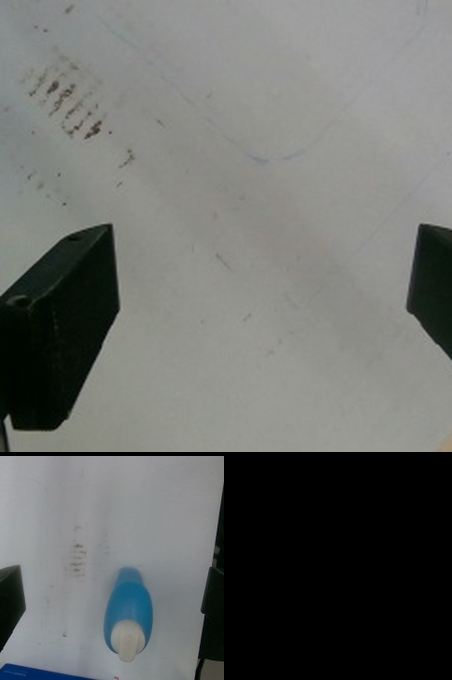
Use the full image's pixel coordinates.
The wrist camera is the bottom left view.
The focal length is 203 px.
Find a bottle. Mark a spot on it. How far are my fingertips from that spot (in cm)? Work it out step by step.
Where the fingertips would meet: pixel (109, 581), depth ≈ 11.4 cm
Bottle: pixel (128, 611), depth ≈ 20.8 cm
Ahead = object depth - fingertip depth = 20.8 - 11.4 = 9.4 cm
Right of the fingertips ≈ 2.7 cm
Down from the fingertips ≈ 3.7 cm
Distance = sqrt(ahead^2 + right^2 + down^2) = sqrt(9.4^2 + 2.7^2 + 3.7^2) = 10.5 cm
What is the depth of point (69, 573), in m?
0.39
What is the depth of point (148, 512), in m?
0.35
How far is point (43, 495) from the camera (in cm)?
37.5
